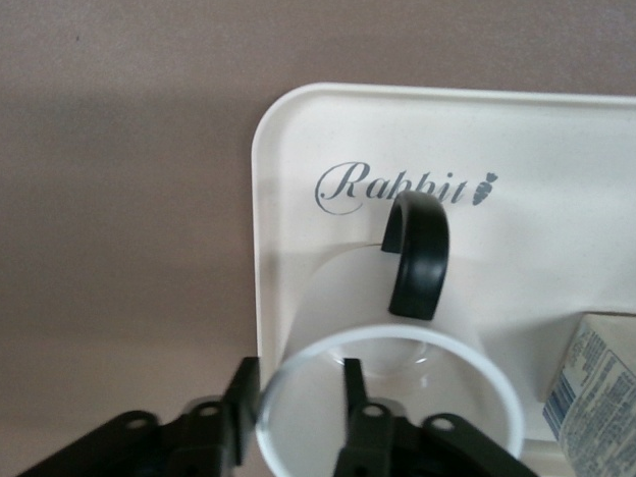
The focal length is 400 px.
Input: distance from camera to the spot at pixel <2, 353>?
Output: 26.3 centimetres.
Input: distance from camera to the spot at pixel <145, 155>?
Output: 20.4 centimetres.
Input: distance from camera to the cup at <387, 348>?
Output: 22.1 centimetres.
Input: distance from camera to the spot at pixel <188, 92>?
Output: 19.1 centimetres.
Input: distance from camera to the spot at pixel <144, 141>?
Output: 20.2 centimetres.
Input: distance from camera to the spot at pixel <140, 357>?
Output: 25.2 centimetres.
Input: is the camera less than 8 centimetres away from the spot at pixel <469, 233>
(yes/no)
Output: No.
